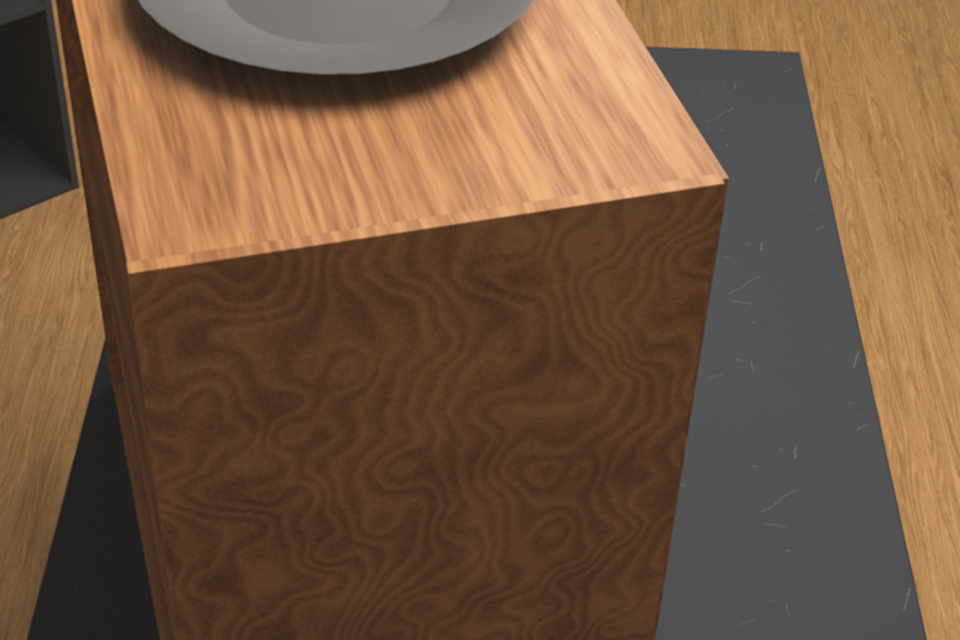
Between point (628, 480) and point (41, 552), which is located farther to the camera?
point (41, 552)

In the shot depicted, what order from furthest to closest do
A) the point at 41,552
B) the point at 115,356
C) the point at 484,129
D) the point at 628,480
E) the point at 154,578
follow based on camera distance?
the point at 41,552 → the point at 115,356 → the point at 154,578 → the point at 628,480 → the point at 484,129

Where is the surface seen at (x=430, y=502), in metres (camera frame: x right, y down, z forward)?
(-0.024, 0.089, 0.855)

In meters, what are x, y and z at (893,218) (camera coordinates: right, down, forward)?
(0.627, -0.154, 2.660)

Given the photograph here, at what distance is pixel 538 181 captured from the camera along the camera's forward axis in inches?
30.23

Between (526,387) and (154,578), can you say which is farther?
(154,578)

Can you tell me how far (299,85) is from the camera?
81.7 cm

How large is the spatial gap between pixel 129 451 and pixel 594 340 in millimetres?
666

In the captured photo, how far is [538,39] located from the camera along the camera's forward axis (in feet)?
2.798

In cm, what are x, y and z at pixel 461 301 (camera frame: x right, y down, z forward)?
(-0.8, -0.8, 77.3)

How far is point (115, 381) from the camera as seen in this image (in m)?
1.438

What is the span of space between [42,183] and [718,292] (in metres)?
1.395

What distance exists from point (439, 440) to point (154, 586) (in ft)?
1.718

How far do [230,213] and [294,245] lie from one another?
0.036m

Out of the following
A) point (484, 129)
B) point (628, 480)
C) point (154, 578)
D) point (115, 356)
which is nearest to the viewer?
point (484, 129)

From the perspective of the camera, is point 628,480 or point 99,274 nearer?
point 628,480

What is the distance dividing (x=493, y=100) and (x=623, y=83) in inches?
2.51

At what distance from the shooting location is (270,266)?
730mm

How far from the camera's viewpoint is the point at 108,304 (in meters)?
1.383

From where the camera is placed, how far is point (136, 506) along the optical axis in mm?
1341

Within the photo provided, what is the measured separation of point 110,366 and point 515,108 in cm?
70.7

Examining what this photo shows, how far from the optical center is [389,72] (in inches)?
32.57

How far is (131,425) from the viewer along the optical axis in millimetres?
1405
